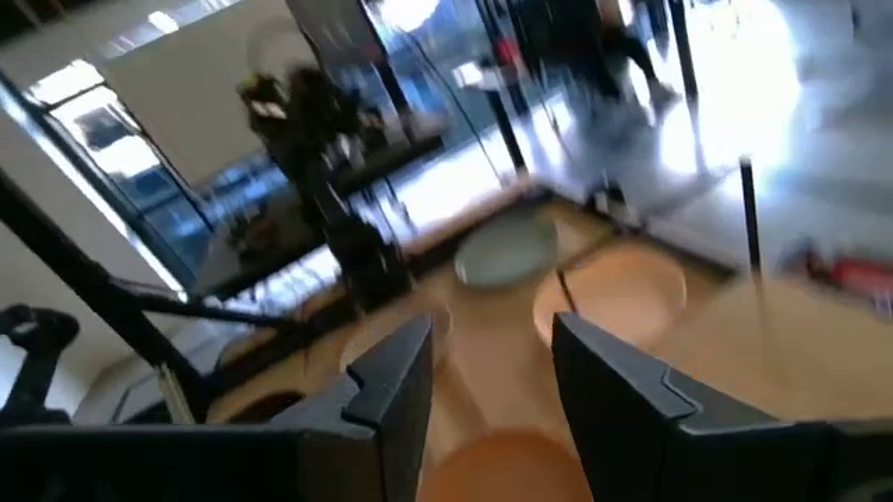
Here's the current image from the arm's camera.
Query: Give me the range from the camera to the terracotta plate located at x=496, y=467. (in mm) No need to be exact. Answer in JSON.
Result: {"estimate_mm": 458}
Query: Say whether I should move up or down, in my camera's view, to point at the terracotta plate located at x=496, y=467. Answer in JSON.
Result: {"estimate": "down"}
